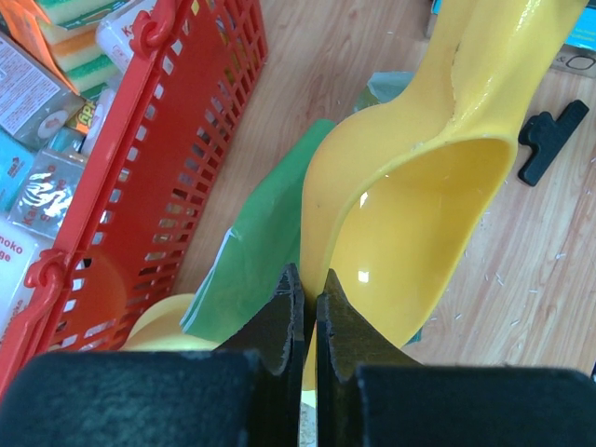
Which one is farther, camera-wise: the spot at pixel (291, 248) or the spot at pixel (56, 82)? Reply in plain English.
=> Between the spot at pixel (291, 248) and the spot at pixel (56, 82), the one lying at greater depth is the spot at pixel (56, 82).
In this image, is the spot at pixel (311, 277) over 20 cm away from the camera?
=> no
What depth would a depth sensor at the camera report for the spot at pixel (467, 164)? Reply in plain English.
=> Measured from the camera, the spot at pixel (467, 164) is 13.0 cm away.
